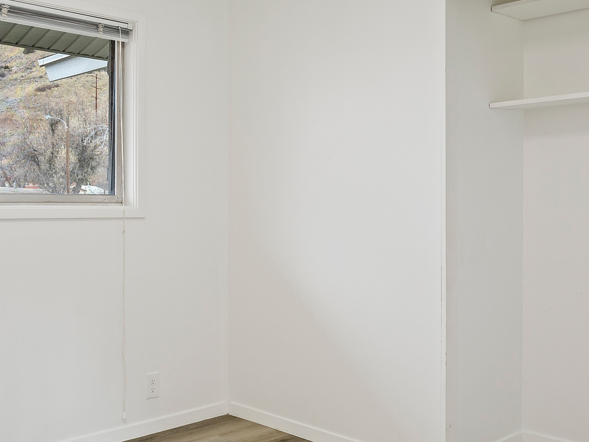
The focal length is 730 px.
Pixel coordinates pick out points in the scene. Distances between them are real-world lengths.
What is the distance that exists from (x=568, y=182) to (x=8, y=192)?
105 inches

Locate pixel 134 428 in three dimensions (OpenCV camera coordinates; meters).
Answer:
(-0.84, 1.07, 3.75)

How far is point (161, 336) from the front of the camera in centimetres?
389

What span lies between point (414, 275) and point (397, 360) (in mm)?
413

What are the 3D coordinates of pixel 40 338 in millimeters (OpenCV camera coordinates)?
(-1198, 552, 3363)

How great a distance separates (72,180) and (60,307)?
0.65 meters

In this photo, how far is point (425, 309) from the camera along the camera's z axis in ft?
11.0

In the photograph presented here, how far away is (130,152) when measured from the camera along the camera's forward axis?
3.77 meters

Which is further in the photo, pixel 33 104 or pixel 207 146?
pixel 207 146

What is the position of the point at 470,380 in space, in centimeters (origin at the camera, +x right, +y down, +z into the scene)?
(79, 72, 344)

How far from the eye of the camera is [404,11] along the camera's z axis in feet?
11.2

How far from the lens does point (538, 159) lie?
3.76 m

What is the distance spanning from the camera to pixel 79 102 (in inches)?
144

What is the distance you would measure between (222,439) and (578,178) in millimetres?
2186

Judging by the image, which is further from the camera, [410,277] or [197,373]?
[197,373]

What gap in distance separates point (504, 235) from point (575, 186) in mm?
401

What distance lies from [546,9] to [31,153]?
2556mm

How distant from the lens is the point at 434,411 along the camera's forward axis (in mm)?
3327

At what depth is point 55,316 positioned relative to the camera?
11.2 feet

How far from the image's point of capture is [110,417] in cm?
365

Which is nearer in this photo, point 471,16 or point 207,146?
point 471,16
